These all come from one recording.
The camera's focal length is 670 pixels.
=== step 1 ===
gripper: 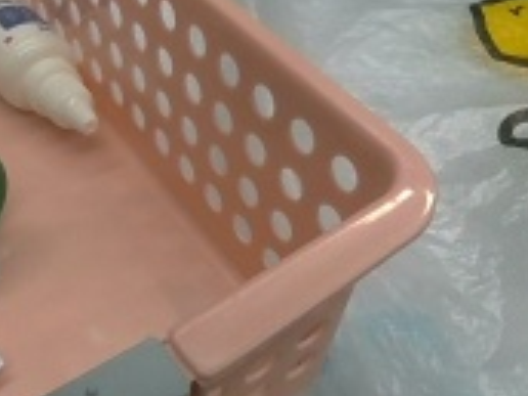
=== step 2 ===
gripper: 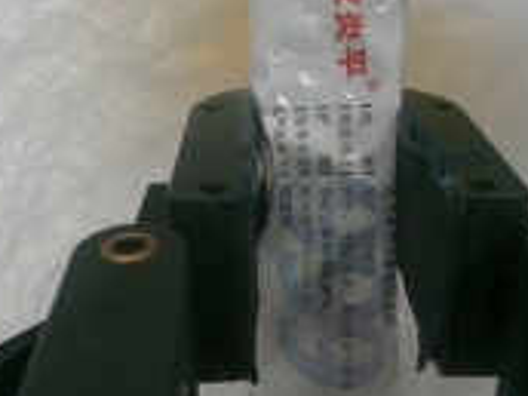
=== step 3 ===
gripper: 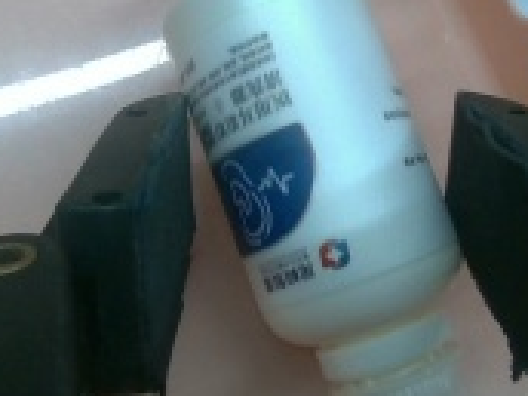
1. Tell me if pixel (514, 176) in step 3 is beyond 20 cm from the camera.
nope
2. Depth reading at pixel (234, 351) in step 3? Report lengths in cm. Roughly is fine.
~11 cm
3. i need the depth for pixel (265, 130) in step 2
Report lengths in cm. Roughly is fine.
~10 cm
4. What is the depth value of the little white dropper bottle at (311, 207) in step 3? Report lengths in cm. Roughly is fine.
~9 cm
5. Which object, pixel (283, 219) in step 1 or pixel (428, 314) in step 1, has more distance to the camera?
pixel (428, 314) in step 1
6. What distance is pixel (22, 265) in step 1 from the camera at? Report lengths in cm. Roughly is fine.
~21 cm
